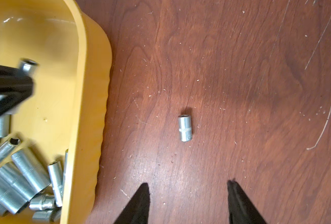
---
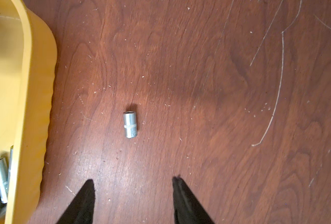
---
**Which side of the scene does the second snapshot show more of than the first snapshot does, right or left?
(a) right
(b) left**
a

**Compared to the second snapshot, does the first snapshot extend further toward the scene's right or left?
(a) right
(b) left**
b

